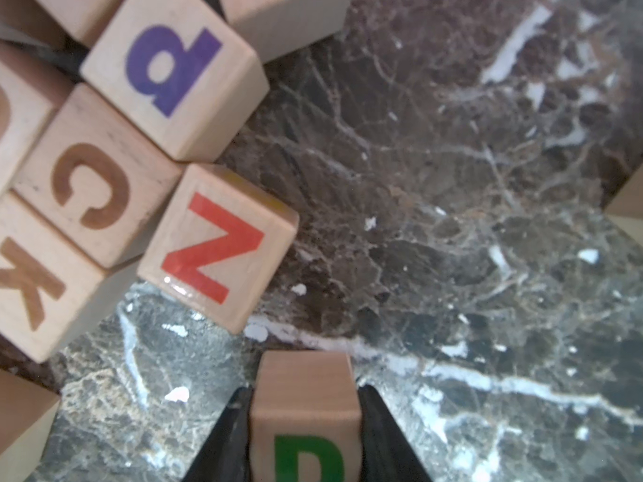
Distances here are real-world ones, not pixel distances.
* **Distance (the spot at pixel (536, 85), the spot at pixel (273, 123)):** 0.081 metres.
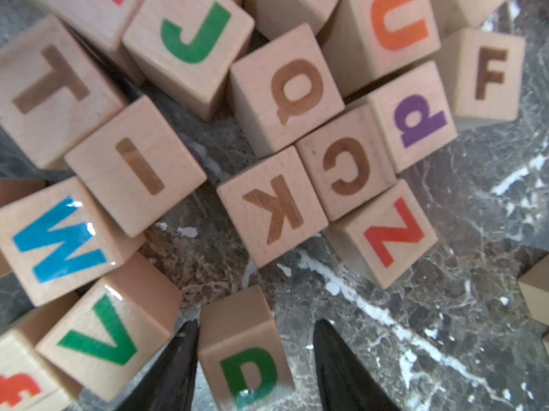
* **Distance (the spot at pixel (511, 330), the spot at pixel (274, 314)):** 0.150 metres.
